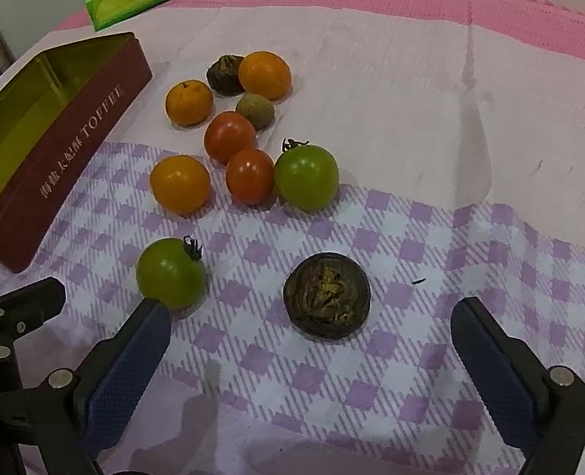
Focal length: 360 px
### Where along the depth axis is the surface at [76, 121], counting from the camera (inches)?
9.3

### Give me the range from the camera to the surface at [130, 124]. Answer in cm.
27.4

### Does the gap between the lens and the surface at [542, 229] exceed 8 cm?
Yes

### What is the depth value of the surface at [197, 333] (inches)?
6.8

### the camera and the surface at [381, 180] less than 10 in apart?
Yes

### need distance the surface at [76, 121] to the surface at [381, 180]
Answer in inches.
9.1

